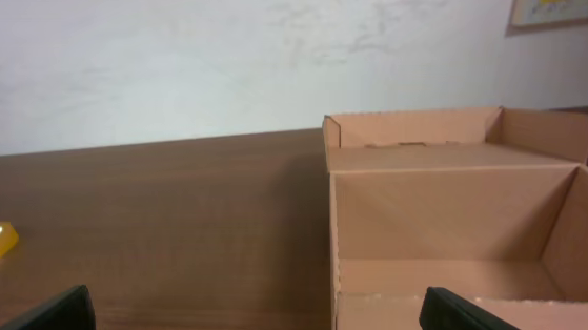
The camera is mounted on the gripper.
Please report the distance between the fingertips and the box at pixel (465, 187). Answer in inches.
10.1 inches from the fingertips.
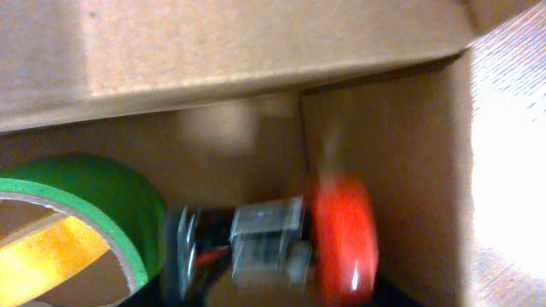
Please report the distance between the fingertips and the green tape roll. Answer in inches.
2.8 inches from the fingertips.
